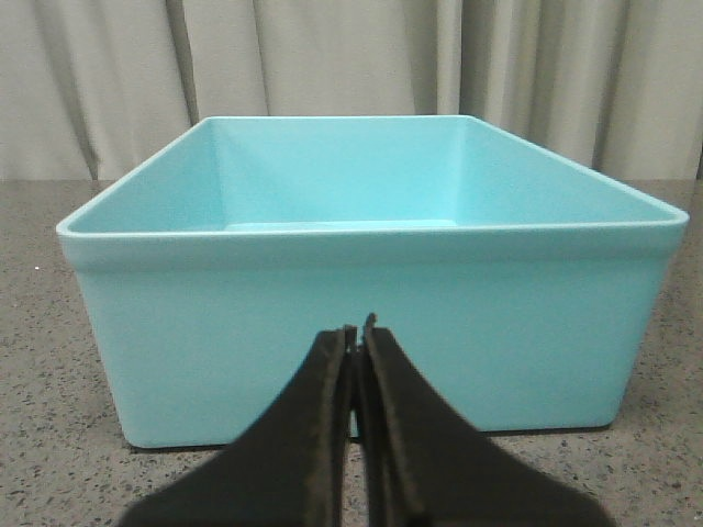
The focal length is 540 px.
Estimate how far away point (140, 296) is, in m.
0.198
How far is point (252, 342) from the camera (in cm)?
20.9
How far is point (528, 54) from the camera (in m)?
0.681
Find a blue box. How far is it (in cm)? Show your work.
Pixel: (375, 275)
Edge pixels: (81, 287), (670, 260)
Apparent size = √((670 - 81)² + (287 - 260)²) = 590 px
True size ≈ 21.9 cm
Depth = focal length · true size / apparent size = 540 · 21.9 / 590 = 20.0 cm
